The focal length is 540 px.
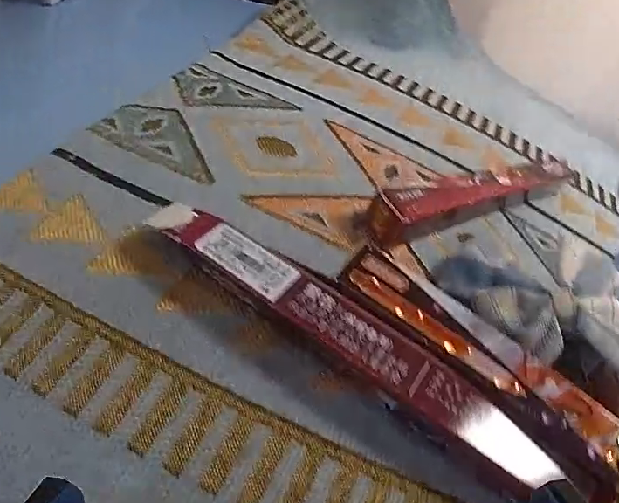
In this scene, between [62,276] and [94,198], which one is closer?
[62,276]

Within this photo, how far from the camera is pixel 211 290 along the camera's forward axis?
17.4 centimetres

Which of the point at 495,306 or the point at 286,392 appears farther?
the point at 495,306

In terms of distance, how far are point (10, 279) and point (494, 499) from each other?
16.9cm

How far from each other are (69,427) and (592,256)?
210mm

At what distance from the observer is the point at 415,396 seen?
150 mm

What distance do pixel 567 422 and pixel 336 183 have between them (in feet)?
0.465

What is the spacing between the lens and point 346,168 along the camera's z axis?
250 millimetres

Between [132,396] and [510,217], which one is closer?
[132,396]

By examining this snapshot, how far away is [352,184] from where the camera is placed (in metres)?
0.241

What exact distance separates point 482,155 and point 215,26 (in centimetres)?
19.1

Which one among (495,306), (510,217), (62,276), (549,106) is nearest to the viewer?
(62,276)

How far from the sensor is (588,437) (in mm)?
138

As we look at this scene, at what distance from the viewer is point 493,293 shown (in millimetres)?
192

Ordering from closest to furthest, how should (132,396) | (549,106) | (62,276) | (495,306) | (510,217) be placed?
(132,396) < (62,276) < (495,306) < (510,217) < (549,106)

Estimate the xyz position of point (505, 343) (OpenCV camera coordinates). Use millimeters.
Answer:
(64, 29, 164)

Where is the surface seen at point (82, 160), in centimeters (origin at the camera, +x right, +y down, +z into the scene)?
(-9.1, -3.9, 20.1)

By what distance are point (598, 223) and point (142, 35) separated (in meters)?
0.302

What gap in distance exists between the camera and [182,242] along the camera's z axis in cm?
17.5

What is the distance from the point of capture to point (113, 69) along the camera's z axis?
0.863 ft

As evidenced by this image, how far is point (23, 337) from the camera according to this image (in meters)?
0.140

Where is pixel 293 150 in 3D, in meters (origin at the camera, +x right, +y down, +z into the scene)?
(-0.007, -0.047, 0.248)

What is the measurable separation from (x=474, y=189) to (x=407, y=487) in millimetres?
143
